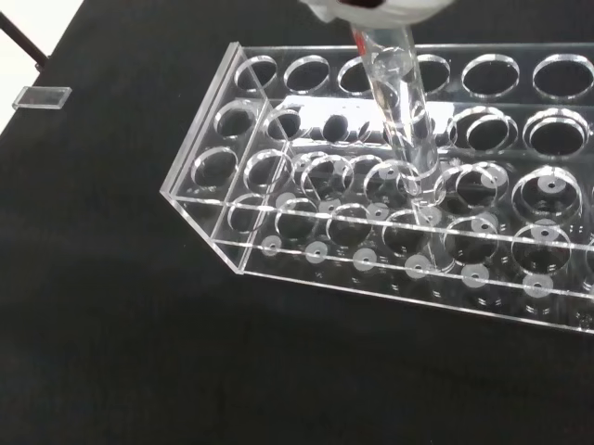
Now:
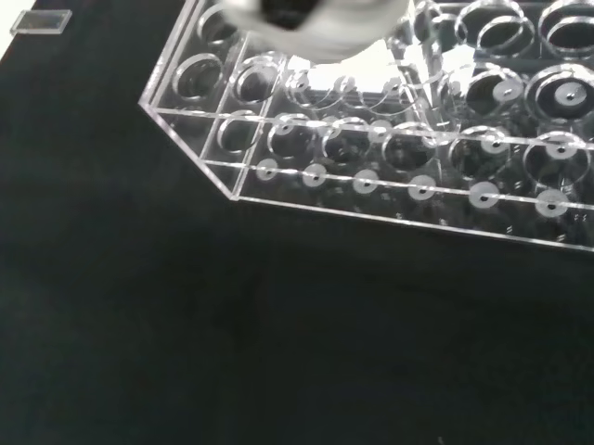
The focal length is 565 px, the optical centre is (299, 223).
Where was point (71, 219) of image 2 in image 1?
[82, 290]
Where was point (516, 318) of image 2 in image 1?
[506, 394]
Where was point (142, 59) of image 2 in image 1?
[153, 139]
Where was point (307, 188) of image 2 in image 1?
[309, 265]
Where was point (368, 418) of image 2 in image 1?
out of view
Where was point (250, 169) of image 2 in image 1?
[255, 248]
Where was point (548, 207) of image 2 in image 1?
[535, 290]
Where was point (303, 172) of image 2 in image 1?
[306, 253]
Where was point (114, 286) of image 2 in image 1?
[123, 356]
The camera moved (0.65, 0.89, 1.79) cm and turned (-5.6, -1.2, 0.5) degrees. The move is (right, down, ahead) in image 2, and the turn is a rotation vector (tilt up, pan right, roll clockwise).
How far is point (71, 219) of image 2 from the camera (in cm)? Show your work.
In image 1: (82, 290)
Lens distortion: small
With the camera's turn undone = (82, 290) rotated by (5.6, 1.2, -0.5) degrees = (97, 236)
Disparity in x = 97 - 71 = 26 px
Pixels from centre = 97 - 299 = -202 px
Depth = (focal length * move right - pixels from centre * move ahead) / disparity = (565 * 0.65 - (-202) * 1.79) / 26 = (367.25 - (-361.58)) / 26 = 728.83 / 26 = 28.0 cm
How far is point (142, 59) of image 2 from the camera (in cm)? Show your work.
In image 1: (153, 139)
Lens distortion: small
With the camera's turn undone = (153, 139) rotated by (5.6, 1.2, -0.5) degrees = (162, 83)
Disparity in y = 83 - 59 = 24 px
Pixels from centre = 83 - 223 = -140 px
Depth = (focal length * move down - pixels from centre * move ahead) / disparity = (565 * 0.89 - (-140) * 1.79) / 24 = (502.85 - (-250.6)) / 24 = 753.45 / 24 = 31.4 cm
